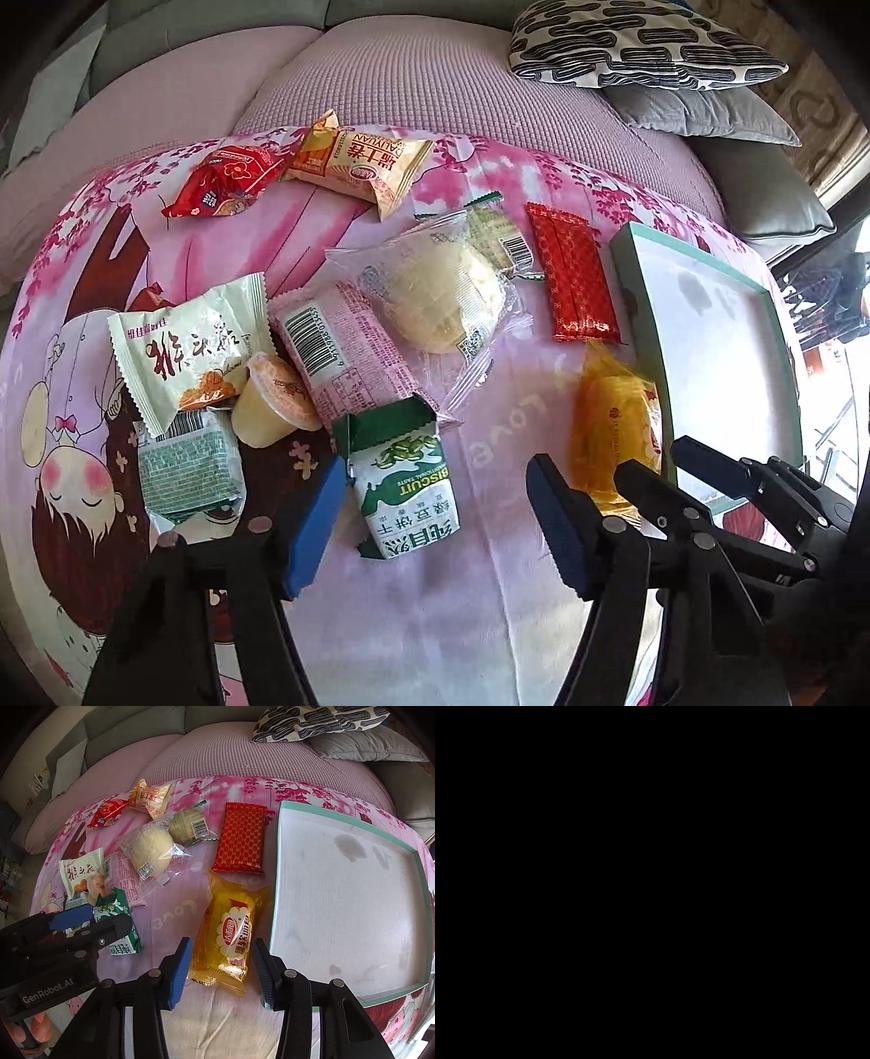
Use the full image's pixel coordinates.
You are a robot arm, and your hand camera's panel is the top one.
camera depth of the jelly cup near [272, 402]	13.2 cm.
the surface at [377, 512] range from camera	12.9 cm.
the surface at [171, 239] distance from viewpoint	17.2 cm.
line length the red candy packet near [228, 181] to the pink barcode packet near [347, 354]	13.9 cm.
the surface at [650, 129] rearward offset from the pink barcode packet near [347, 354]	17.4 cm.
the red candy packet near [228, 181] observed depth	15.1 cm.
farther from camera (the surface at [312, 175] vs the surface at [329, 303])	The surface at [312, 175].
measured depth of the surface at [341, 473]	10.7 cm.
